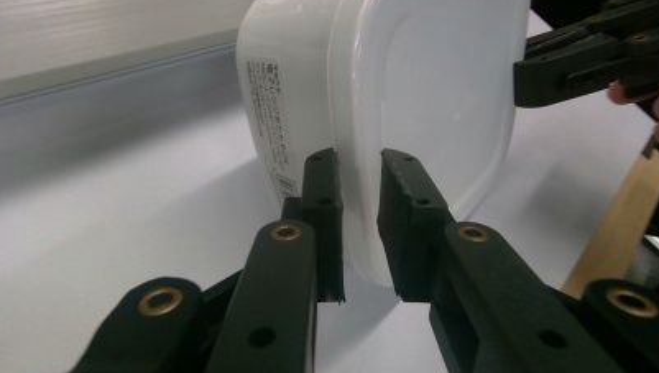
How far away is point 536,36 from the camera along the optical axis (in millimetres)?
178

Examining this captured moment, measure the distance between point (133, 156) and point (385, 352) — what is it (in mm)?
148

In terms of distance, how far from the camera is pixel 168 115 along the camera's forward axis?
185mm

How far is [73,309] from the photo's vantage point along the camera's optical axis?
5.13 inches

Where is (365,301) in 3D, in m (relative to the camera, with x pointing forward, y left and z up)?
(0.171, -0.017, -0.055)

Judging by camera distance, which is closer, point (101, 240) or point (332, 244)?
point (332, 244)

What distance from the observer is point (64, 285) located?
0.133m

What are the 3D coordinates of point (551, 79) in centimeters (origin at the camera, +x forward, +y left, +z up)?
(16.0, -10.1, 4.9)

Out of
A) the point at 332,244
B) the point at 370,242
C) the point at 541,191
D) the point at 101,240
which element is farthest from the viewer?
the point at 541,191

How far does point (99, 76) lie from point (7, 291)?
0.103m

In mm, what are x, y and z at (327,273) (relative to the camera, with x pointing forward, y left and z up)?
(85, 0, -21)

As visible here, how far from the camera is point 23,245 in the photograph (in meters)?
0.135

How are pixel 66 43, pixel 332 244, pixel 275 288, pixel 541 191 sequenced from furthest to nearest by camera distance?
pixel 541 191 > pixel 66 43 > pixel 332 244 > pixel 275 288

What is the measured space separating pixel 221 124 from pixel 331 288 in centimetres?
13.6

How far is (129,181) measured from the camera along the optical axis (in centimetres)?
16.1

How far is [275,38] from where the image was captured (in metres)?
0.131

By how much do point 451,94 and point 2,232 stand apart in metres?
0.187

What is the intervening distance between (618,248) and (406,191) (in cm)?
27.4

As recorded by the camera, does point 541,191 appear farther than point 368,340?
Yes

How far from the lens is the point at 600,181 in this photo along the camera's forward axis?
0.297 metres

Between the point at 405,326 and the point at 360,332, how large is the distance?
0.024 m

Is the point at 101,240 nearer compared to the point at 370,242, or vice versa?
the point at 370,242

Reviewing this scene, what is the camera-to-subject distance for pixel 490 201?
0.778ft
